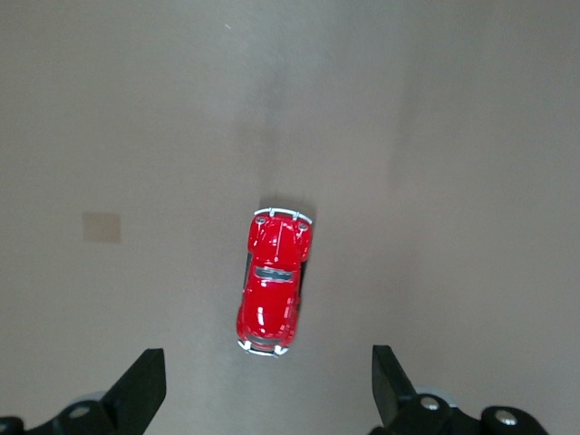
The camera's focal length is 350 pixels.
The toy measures 41 millimeters across.
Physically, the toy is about 117 millimeters in length.
